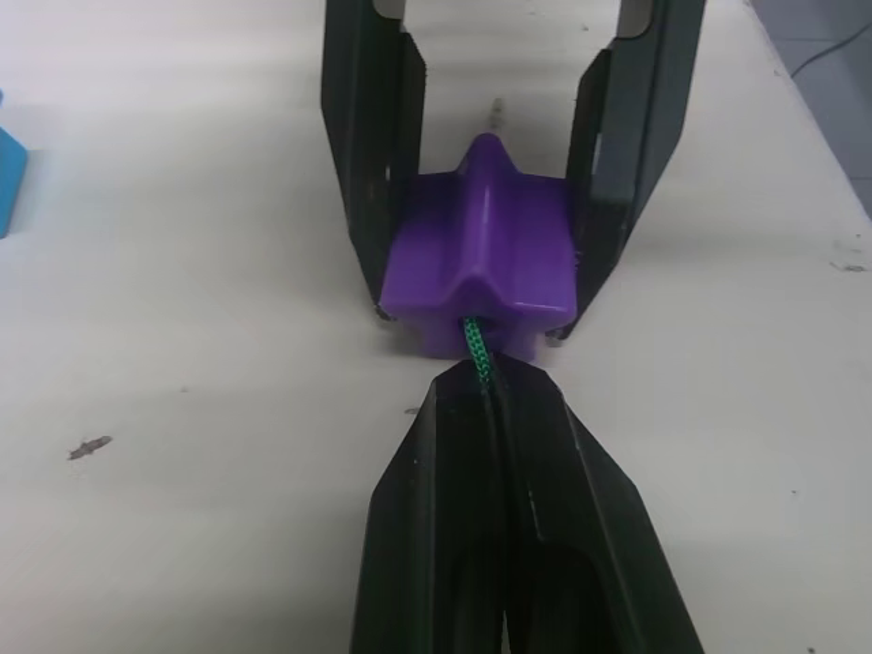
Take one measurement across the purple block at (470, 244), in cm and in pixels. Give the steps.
Real span ~ 3.1 cm
Edges: (393, 242), (574, 248)
Span in pixels = sqrt((574 - 393)**2 + (248 - 242)**2) = 181 px
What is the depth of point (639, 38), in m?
0.080
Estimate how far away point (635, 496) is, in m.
0.067
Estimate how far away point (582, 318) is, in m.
0.107
